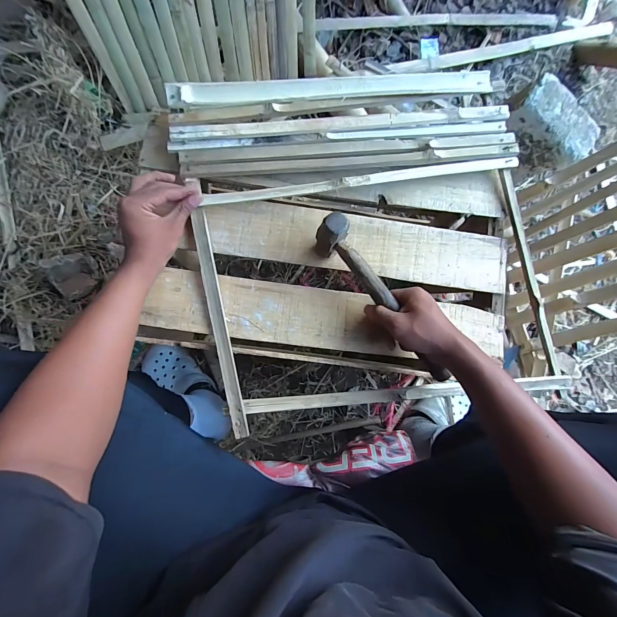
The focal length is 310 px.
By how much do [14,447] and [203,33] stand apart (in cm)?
81.9

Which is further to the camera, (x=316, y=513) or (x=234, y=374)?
(x=234, y=374)

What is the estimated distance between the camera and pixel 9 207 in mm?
749

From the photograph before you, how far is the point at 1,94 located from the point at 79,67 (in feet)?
0.703

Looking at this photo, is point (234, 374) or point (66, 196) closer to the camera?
point (234, 374)

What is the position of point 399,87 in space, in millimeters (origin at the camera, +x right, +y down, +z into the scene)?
(138, -335, 474)

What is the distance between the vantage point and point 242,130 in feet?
1.538

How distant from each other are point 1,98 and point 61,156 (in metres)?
0.176

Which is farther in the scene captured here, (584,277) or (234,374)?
(584,277)

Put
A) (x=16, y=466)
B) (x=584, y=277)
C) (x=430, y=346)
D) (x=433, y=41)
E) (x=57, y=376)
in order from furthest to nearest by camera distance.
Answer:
(x=433, y=41), (x=584, y=277), (x=430, y=346), (x=57, y=376), (x=16, y=466)

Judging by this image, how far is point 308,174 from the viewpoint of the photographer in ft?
1.634

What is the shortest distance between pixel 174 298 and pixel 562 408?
998 mm

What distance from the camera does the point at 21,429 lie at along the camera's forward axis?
0.275 meters

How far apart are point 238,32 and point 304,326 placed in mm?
683

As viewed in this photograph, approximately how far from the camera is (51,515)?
0.741ft

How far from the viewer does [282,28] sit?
0.691m

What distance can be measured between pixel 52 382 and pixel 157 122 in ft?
1.351

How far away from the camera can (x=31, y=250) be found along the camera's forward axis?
73.4 centimetres

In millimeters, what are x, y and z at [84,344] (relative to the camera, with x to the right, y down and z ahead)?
(-238, 38, 332)

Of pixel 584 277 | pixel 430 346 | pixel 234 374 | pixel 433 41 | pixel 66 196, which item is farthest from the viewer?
pixel 433 41

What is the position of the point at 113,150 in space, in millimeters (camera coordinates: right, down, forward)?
(-486, -393, 779)

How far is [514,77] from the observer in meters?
0.880

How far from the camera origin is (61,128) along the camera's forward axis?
74.8 cm
